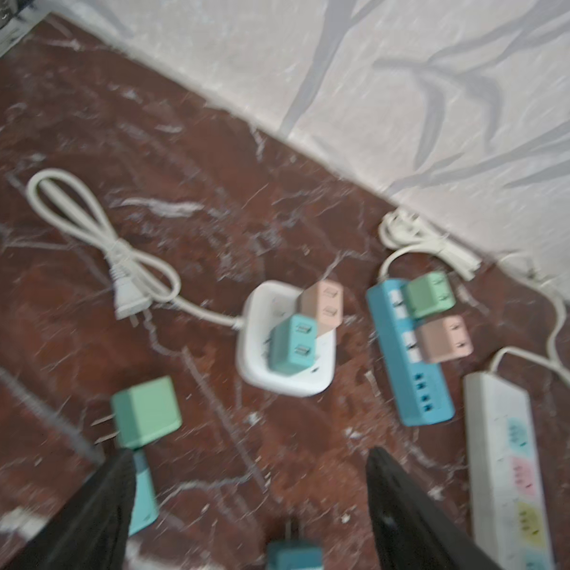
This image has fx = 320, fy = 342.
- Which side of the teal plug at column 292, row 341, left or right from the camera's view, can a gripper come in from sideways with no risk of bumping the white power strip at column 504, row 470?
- left
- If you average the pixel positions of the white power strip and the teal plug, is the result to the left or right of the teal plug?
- right
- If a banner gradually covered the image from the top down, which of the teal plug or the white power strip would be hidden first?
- the teal plug
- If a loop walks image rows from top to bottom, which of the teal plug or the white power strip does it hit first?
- the teal plug
